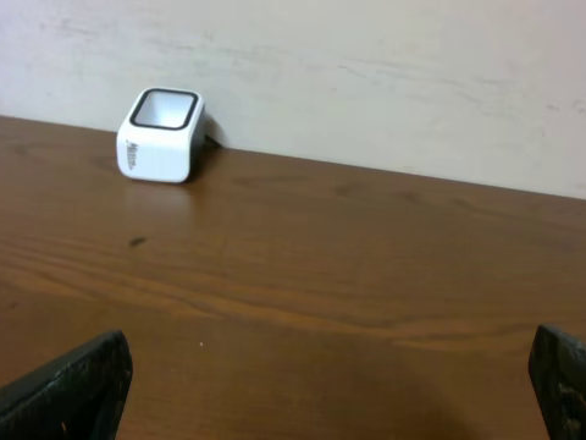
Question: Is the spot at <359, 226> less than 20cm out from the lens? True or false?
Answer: False

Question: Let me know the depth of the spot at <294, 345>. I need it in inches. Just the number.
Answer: 11.9

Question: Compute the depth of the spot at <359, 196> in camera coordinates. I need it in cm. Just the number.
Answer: 52.2

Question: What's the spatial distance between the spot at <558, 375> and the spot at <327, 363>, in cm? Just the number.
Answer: 22.4

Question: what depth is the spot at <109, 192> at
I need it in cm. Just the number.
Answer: 48.0

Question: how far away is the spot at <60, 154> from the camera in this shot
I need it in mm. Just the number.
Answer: 555

